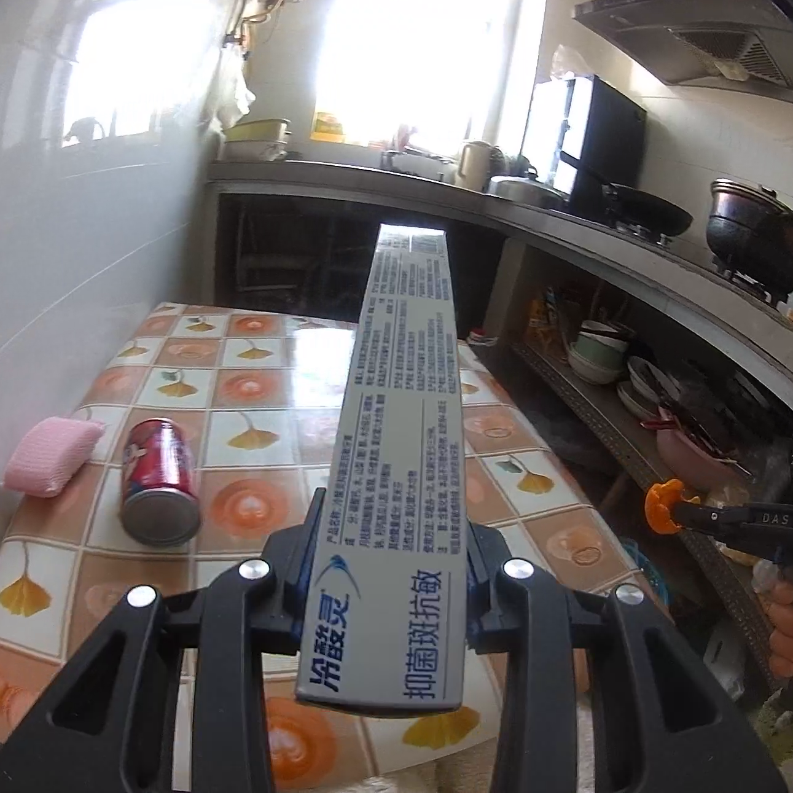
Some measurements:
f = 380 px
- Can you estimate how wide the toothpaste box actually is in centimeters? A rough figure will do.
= 3
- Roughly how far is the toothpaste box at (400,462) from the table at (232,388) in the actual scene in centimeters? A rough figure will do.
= 41
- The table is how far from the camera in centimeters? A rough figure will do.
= 46
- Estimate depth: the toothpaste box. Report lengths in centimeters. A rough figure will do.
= 10
